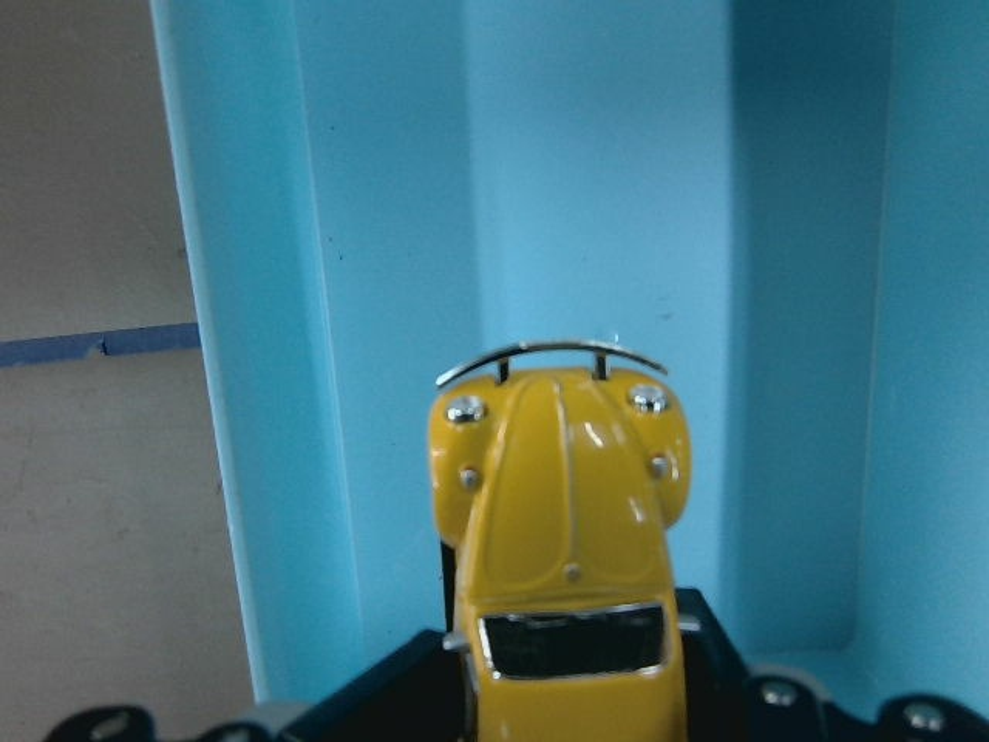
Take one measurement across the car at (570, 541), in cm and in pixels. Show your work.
Physical size ≈ 3.9 cm
Opposite edges: (444, 541), (665, 541)
Size in the image = 665 − 444 = 221 px
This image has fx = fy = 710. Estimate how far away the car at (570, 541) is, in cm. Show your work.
Depth = focal length × physical size ÷ size in the image = 710 × 3.9 ÷ 221 = 12.5 cm
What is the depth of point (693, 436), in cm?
29.0
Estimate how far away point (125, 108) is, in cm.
25.9
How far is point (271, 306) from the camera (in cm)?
22.6
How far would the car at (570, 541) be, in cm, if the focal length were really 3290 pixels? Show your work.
Depth = focal length × physical size ÷ size in the image = 3290 × 3.9 ÷ 221 = 58.1 cm
